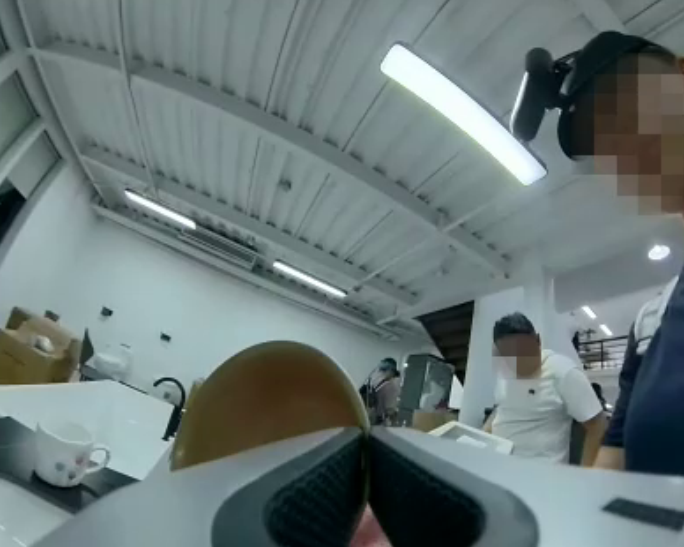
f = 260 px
Relative to the camera, is the point at [318, 83] nearer than the point at [334, 249]?
yes
